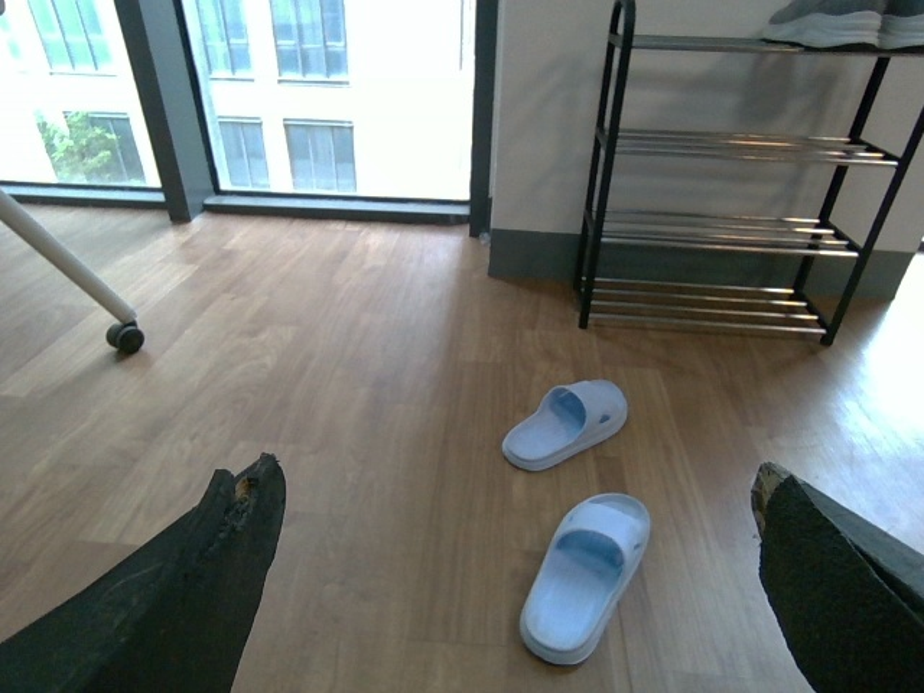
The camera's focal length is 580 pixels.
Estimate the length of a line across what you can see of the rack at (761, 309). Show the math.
Physical size ≈ 50.4 cm
Opposite edges: (731, 327), (771, 43)
Size in the image = √((771 − 731)² + (327 − 43)²) = 287 px
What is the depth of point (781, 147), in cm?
107.6
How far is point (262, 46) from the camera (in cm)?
169.5
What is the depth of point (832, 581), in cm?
7.9
